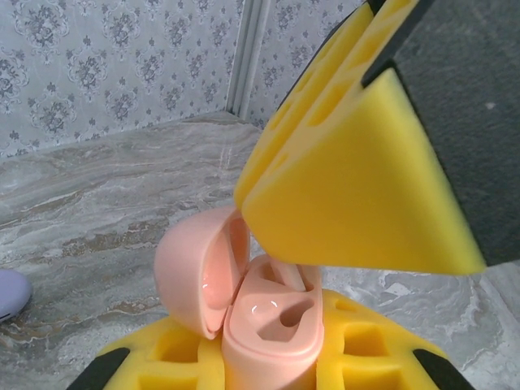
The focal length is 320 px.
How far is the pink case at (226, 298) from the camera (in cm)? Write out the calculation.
True size ≈ 3.6 cm
Edge pixels: (160, 298), (321, 298)
Size in the image = 321 − 160 = 161 px
Distance = focal length × true size ÷ size in the image = 320 × 3.6 ÷ 161 = 7.2 cm
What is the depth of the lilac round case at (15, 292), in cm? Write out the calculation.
True size ≈ 3.8 cm
Edge pixels: (15, 271), (15, 314)
Size in the image = 314 − 271 = 43 px
Distance = focal length × true size ÷ size in the image = 320 × 3.8 ÷ 43 = 28.3 cm
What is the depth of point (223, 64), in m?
0.741
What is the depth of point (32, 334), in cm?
26.3
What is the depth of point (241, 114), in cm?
83.4
